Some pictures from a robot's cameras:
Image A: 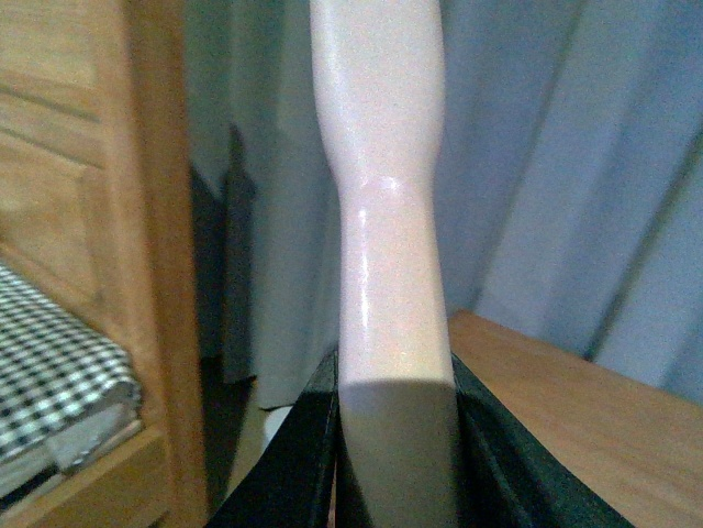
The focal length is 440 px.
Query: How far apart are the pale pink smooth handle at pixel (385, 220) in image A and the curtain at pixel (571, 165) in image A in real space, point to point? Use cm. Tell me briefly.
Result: Roughly 66.6 cm.
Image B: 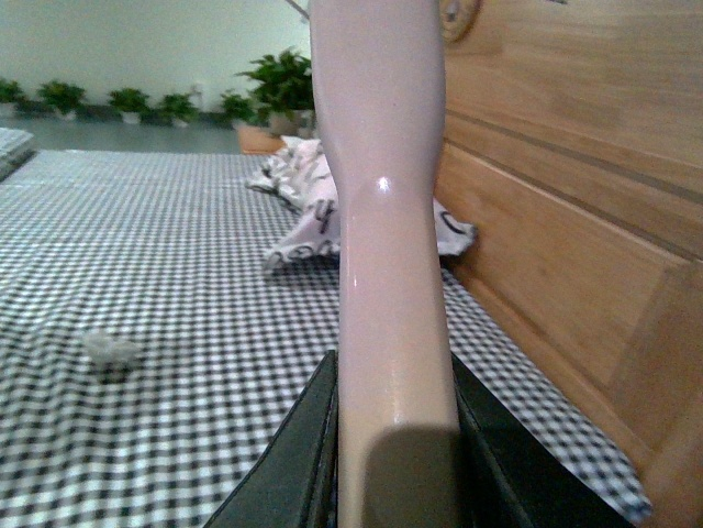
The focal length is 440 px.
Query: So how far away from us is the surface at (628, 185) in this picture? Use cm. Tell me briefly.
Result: 58.0 cm, roughly.
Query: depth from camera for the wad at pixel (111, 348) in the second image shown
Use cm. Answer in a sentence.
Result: It's 57.8 cm away.
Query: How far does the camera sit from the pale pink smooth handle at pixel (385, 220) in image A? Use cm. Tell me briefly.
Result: About 9.4 cm from the camera.
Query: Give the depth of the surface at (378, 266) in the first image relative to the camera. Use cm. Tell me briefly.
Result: Somewhere near 8.9 cm.
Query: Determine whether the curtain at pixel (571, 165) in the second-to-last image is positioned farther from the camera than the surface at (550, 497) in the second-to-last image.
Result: Yes
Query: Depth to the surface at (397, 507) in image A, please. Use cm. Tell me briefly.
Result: Roughly 7.3 cm.
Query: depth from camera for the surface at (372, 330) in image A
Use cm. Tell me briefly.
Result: 8.4 cm or so.
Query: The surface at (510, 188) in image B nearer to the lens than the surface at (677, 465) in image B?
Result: No
